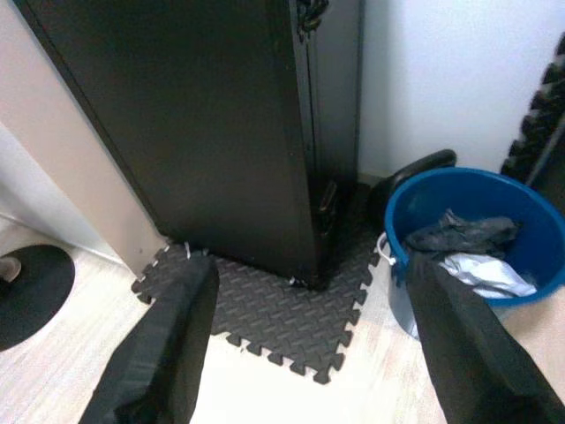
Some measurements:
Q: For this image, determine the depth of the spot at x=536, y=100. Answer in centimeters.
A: 68.7 cm
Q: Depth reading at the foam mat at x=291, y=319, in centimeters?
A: 83.4 cm
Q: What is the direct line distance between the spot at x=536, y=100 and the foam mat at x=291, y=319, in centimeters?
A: 67.0 cm
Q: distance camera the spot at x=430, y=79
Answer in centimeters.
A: 78.0 cm
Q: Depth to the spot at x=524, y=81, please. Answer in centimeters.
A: 71.0 cm
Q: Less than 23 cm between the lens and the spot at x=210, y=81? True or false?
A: false
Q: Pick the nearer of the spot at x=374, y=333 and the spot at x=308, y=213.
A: the spot at x=308, y=213
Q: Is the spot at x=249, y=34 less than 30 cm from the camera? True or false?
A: false
